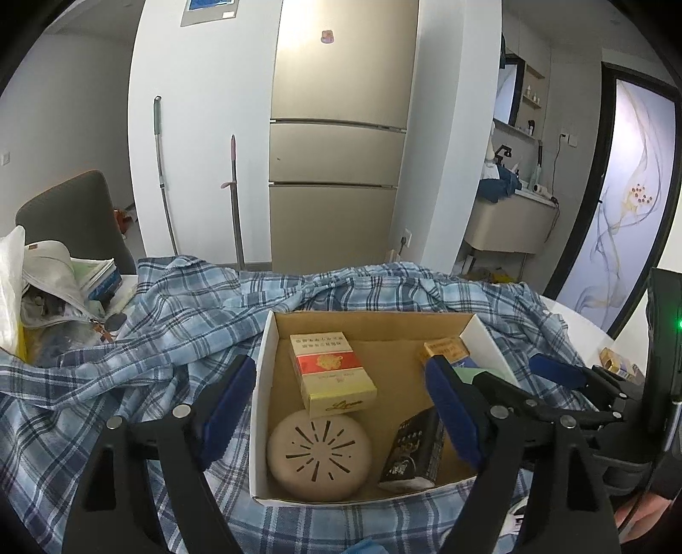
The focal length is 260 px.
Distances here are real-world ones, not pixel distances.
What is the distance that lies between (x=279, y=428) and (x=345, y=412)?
6.5 cm

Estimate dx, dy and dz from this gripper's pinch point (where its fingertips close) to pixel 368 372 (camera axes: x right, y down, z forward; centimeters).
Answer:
(2.9, 5.3, 13.0)

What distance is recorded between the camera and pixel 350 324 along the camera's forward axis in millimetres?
282

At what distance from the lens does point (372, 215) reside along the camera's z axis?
108.8cm

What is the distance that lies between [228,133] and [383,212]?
96.1 cm

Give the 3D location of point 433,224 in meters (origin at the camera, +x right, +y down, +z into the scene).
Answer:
(0.473, -0.324, 1.265)

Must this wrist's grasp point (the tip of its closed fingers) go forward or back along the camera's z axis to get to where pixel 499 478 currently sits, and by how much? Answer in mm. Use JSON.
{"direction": "back", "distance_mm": 85}

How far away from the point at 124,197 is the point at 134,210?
0.252 metres

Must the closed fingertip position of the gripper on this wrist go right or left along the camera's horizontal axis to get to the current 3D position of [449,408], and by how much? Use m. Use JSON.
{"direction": "right", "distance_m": 0.041}

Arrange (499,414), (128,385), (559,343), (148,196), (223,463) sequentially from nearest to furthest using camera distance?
1. (499,414)
2. (223,463)
3. (128,385)
4. (559,343)
5. (148,196)

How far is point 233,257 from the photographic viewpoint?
160.9 cm

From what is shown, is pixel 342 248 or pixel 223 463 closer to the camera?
pixel 223 463

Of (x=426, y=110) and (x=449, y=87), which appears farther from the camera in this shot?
(x=426, y=110)

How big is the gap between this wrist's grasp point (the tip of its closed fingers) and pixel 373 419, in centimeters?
12.4

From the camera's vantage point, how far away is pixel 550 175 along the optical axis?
1415mm

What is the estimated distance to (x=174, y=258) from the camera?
32.5 centimetres

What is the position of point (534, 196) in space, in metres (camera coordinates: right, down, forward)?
(1.208, -0.573, 1.239)

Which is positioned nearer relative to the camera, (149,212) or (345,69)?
(345,69)

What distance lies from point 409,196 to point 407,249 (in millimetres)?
319

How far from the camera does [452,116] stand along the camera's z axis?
0.945 metres

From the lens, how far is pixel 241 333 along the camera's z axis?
0.868 ft

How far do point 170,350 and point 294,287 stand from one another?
18.6 centimetres

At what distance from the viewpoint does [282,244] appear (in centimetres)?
109.5

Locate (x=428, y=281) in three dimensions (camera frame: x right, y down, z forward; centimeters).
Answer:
(12.7, -0.8, 36.8)

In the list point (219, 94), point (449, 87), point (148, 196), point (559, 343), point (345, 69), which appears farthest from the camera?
point (148, 196)

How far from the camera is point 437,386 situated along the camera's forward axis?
9.8 cm

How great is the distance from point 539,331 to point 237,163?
1518mm
